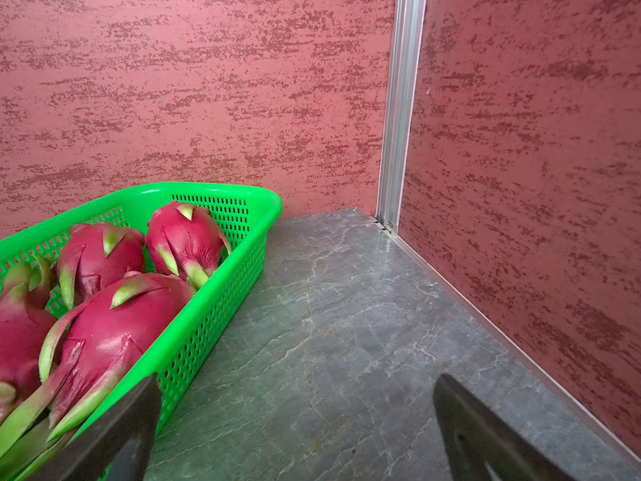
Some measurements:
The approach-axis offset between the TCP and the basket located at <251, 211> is 29.7 centimetres.
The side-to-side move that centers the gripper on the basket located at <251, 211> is 6.7 centimetres to the left.
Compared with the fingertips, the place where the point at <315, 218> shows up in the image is higher.
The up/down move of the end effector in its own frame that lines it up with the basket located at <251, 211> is 5.3 centimetres down.
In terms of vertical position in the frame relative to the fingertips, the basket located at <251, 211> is further up.
